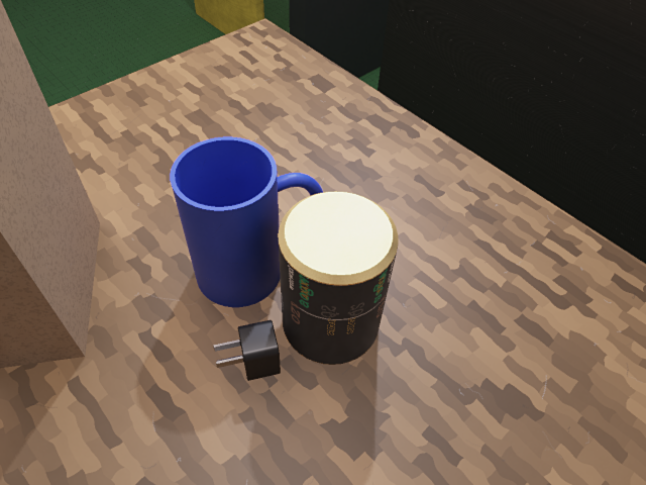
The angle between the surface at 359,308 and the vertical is 0°.
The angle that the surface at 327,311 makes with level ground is 90°.
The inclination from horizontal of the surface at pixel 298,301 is 90°.
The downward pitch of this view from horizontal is 51°.
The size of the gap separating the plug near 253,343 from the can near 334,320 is 1.0 centimetres.
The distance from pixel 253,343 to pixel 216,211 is 9.2 centimetres.
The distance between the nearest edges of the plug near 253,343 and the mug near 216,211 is 3.6 centimetres.
